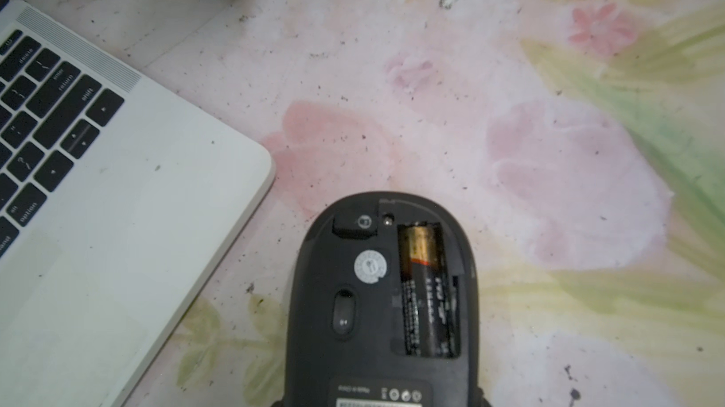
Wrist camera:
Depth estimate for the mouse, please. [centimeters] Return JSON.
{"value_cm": 8.4}
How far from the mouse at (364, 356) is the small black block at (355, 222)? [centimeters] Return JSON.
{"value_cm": 3.9}
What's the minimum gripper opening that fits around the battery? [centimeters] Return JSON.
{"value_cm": 1.4}
